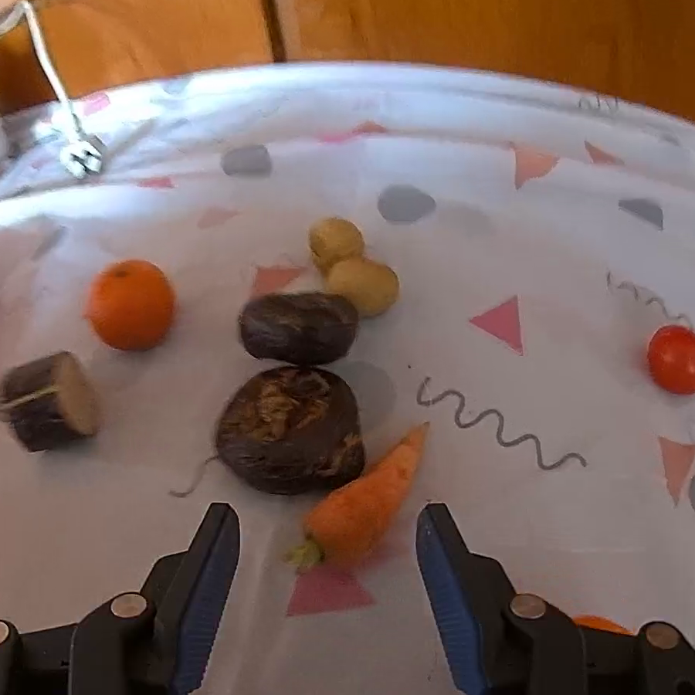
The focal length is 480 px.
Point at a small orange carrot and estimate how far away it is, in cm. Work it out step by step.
Location: (364, 506)
Opposite edges: (351, 482), (389, 531)
Size in the image = √((389 - 351)² + (531 - 482)²) = 62 px
True size ≈ 1.9 cm
Distance = focal length · true size / size in the image = 480 · 1.9 / 62 = 14.7 cm
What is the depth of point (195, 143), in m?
0.302
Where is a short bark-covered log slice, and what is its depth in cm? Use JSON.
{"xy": [52, 411], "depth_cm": 15.0}
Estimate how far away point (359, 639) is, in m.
0.127
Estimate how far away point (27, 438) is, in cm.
15.2
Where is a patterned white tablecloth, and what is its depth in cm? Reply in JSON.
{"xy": [569, 313], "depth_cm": 19.0}
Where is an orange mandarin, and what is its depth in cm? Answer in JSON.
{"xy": [130, 303], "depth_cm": 17.6}
